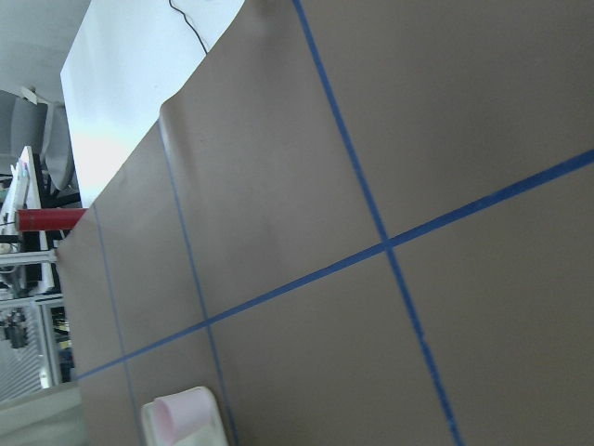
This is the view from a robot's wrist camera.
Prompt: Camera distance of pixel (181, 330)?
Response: Approximately 80.1 cm

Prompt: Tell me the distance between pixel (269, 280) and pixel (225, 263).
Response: Approximately 10.8 cm

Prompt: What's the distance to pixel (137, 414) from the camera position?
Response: Approximately 97.0 cm

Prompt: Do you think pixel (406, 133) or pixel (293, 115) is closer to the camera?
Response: Pixel (406, 133)

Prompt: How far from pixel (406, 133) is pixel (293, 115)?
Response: Approximately 17.3 cm

